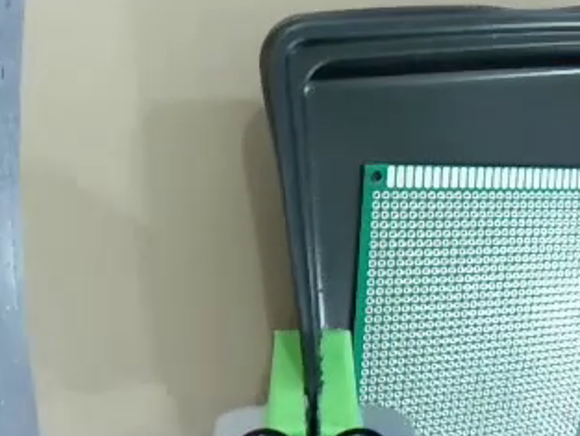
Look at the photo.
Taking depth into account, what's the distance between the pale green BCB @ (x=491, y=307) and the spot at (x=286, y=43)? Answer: About 91 millimetres
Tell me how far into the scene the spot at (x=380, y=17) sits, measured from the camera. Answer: About 121 millimetres
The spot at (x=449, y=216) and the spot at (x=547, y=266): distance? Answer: About 34 millimetres
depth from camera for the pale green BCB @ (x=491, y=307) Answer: About 167 millimetres
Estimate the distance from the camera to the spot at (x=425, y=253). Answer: About 160 millimetres
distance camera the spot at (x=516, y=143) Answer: About 160 millimetres
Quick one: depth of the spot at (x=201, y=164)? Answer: About 153 millimetres
